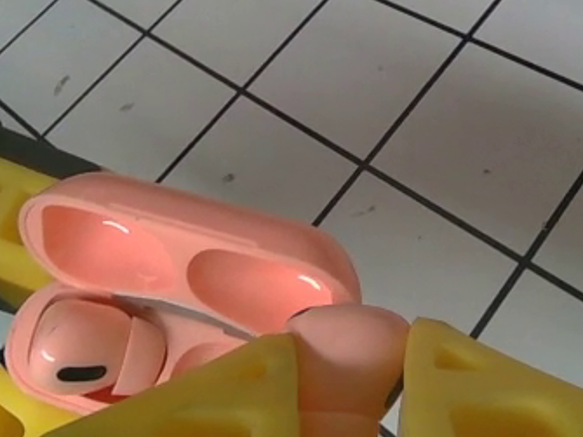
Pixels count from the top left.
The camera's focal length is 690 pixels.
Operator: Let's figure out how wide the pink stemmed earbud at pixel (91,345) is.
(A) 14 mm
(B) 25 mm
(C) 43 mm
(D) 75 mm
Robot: A
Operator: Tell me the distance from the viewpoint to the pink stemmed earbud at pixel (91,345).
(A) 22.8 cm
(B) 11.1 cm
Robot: B
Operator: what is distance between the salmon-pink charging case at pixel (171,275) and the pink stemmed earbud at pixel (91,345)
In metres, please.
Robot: 0.017 m
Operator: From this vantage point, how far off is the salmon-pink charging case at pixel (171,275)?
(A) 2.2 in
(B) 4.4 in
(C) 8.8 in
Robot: B
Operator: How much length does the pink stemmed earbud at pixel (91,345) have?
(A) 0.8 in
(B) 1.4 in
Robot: A
